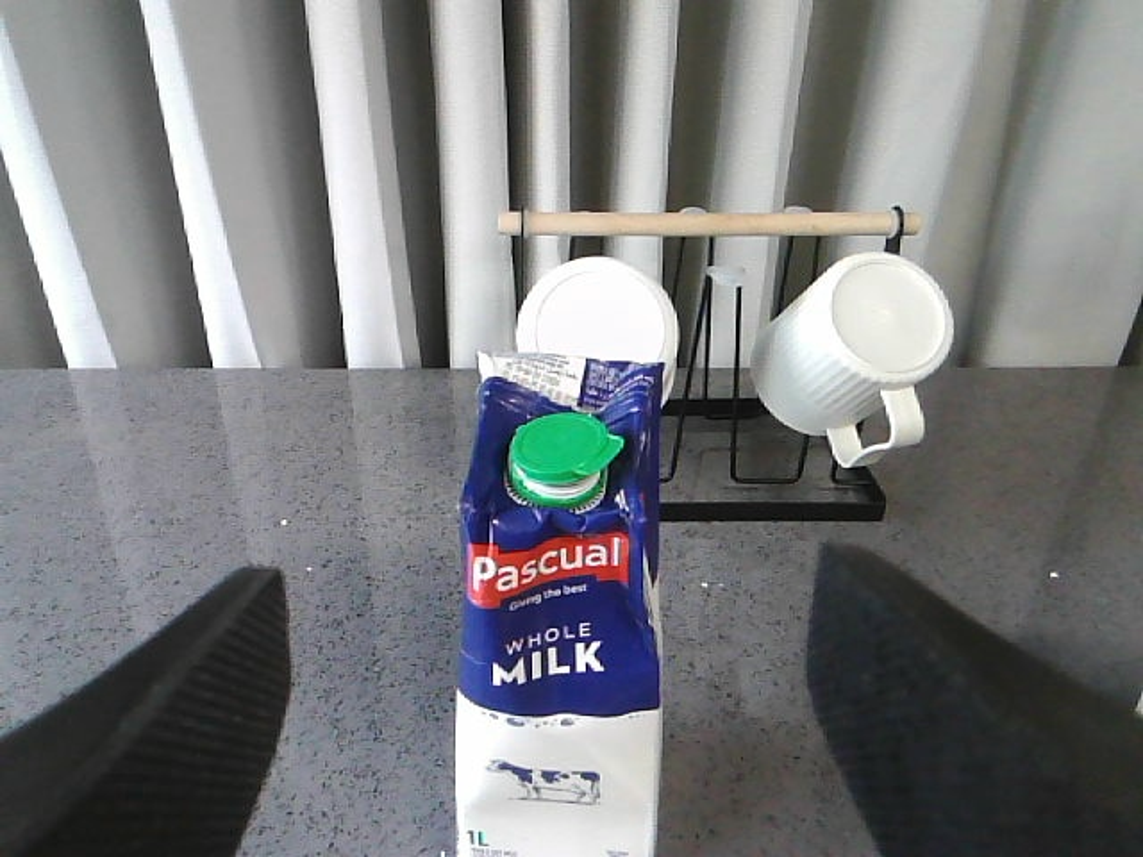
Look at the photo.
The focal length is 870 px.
<question>How wide is the cup located at [847, 352], for grasping purposes? Tell me briefly.</question>
<answer>About 11.1 cm.</answer>
<question>How far off is the cup located at [847, 352] from whoever took this picture? Tell me briefly.</question>
<answer>About 44.7 cm.</answer>
